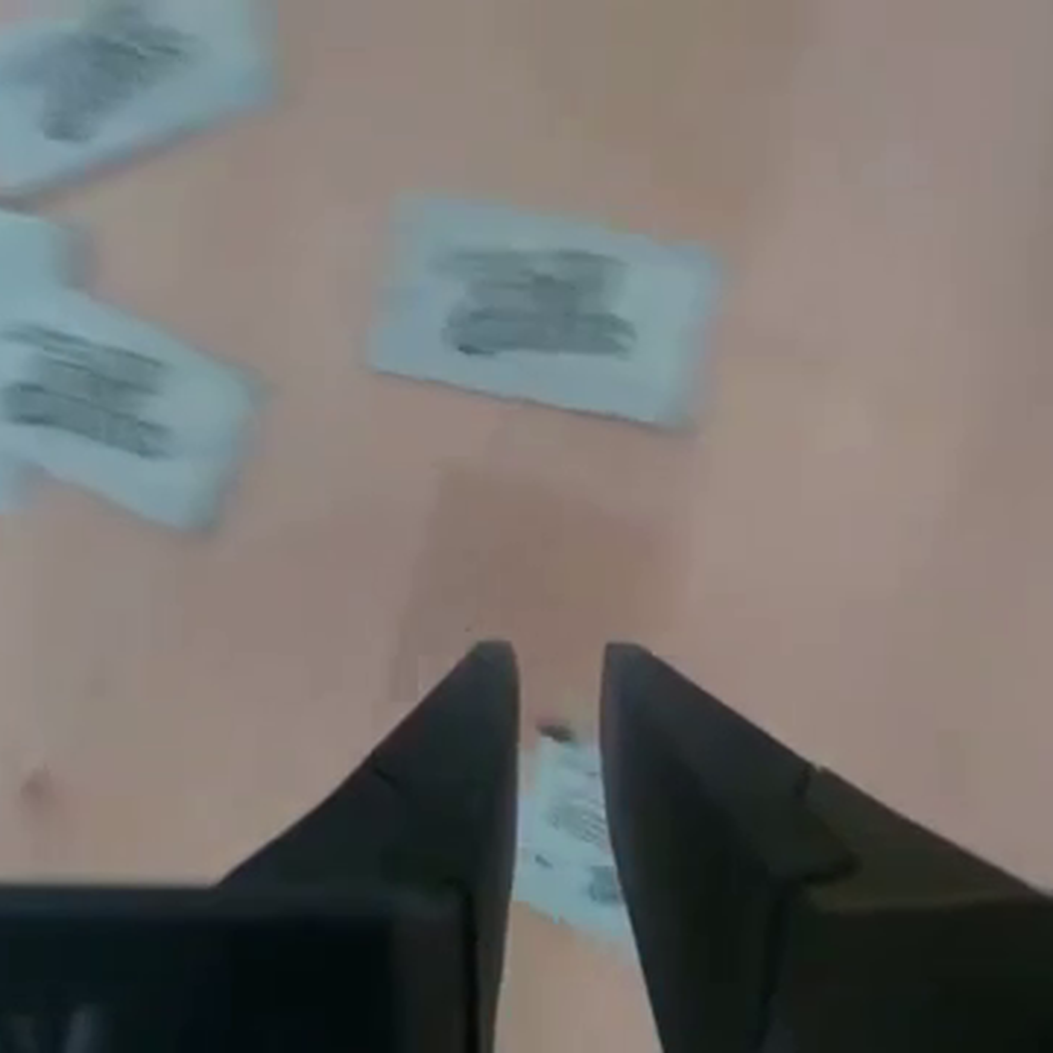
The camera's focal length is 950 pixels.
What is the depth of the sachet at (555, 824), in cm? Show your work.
Actual size ≈ 3.8 cm
Edge pixels: (540, 741), (574, 925)
Size in pixels = √((574 - 540)² + (925 - 741)²) = 187 px
Distance = focal length · actual size / size in pixels = 950 · 3.8 / 187 = 19.3 cm
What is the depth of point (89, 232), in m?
0.190
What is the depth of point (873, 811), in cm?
6.4
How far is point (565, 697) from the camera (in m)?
0.186
